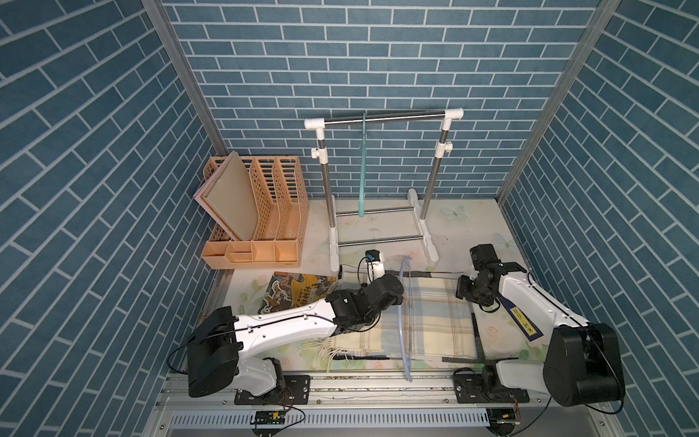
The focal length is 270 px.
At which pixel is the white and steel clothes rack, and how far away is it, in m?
(350, 227), 1.139 m
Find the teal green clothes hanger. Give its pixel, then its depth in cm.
(361, 207), 74.3 cm
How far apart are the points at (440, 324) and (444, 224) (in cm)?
45.5
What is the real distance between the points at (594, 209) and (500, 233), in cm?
37.5
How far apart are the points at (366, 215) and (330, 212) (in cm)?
22.3
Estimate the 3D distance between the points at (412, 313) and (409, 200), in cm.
52.3
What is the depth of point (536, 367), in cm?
51.9
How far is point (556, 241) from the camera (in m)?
0.923
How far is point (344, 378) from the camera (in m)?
0.788
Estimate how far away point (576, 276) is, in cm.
83.7
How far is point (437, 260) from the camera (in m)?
0.992
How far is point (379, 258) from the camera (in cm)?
69.3
